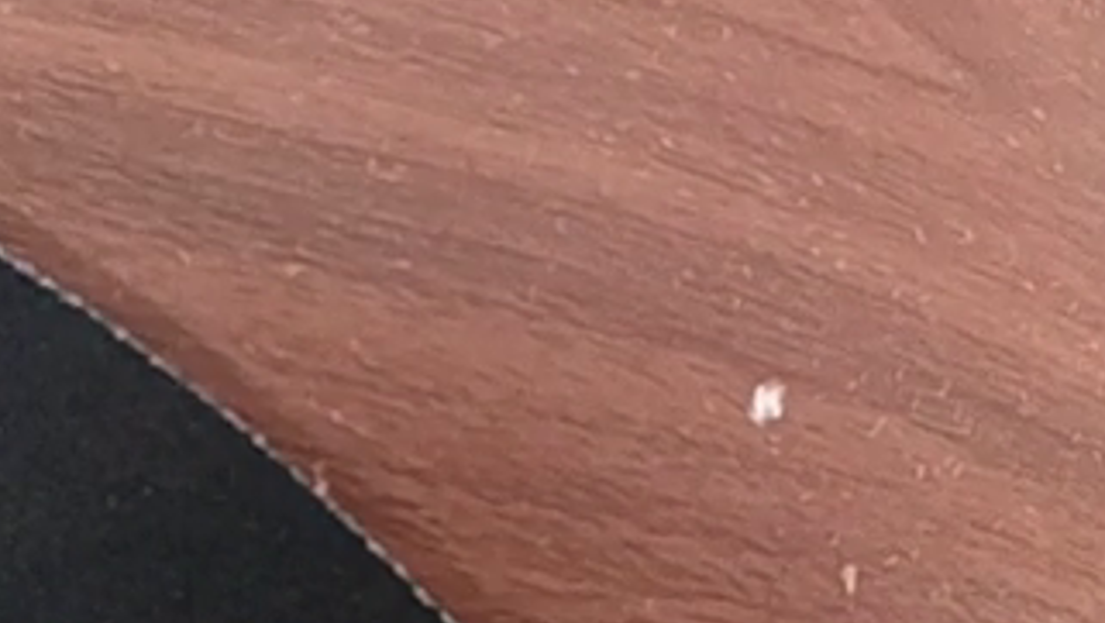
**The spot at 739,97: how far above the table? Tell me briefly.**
The spot at 739,97 is 0.000 meters above the table.

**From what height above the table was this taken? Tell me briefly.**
The lens's height over the table is 0.105 meters.

